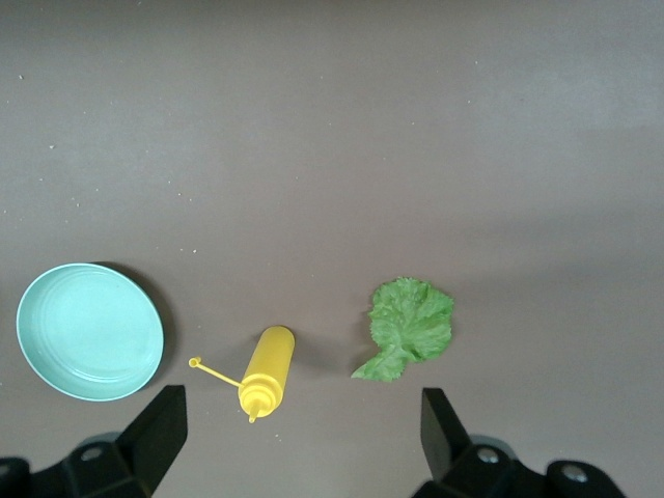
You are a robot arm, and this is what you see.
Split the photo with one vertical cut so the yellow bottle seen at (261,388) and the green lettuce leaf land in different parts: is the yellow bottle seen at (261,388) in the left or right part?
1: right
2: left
2
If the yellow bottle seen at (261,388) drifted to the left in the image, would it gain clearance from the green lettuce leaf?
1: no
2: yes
2
